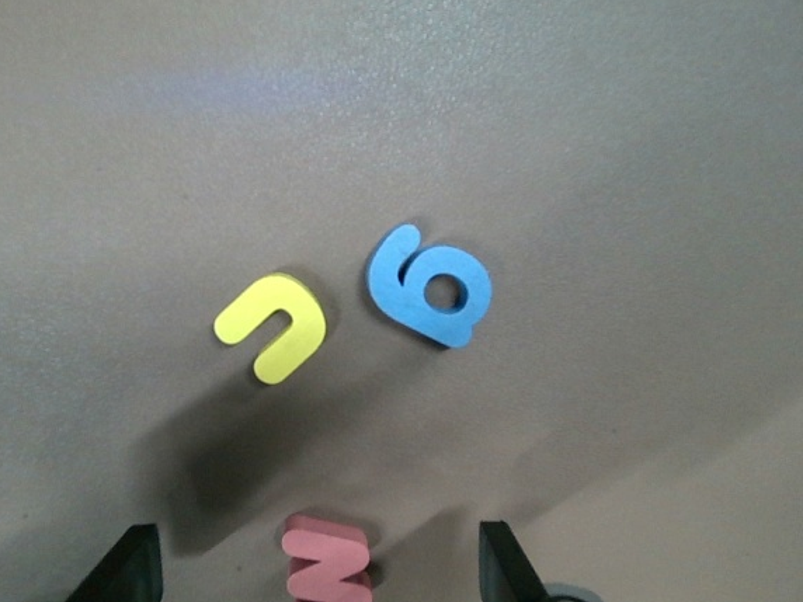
What planar move lines the claw up with the red-pink zigzag letter near 330,587, no forward motion, in centimetres?
=> right: 0.3; down: 1.4
From the camera, how far is the red-pink zigzag letter near 330,587, in centimetres? Leave out the unit.
=> 15.8
